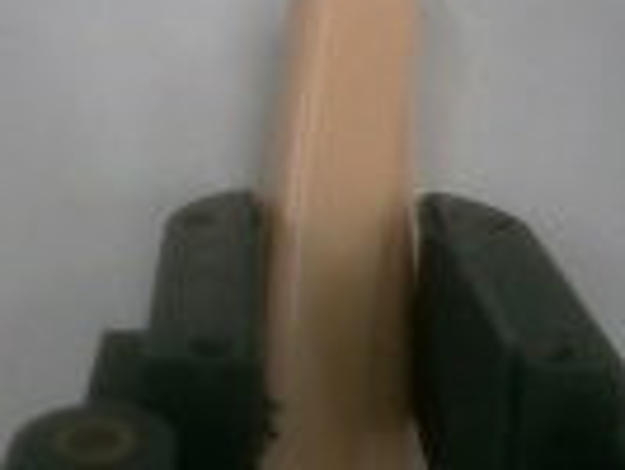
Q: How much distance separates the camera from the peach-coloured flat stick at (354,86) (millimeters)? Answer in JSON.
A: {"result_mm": 93}
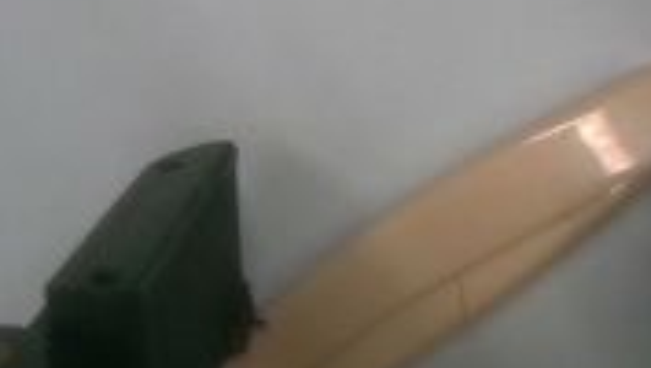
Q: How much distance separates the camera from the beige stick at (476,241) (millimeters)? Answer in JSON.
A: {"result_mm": 98}
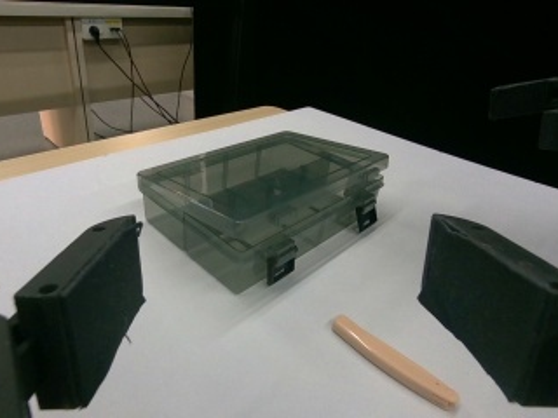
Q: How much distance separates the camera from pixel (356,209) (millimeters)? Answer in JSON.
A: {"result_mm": 349}
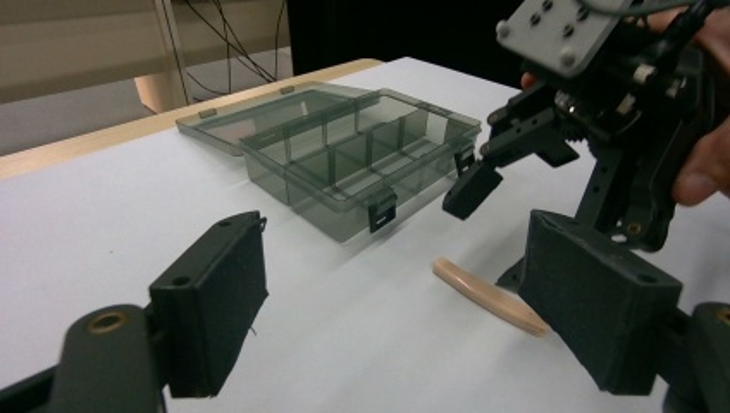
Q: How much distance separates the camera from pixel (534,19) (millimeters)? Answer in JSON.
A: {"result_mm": 160}
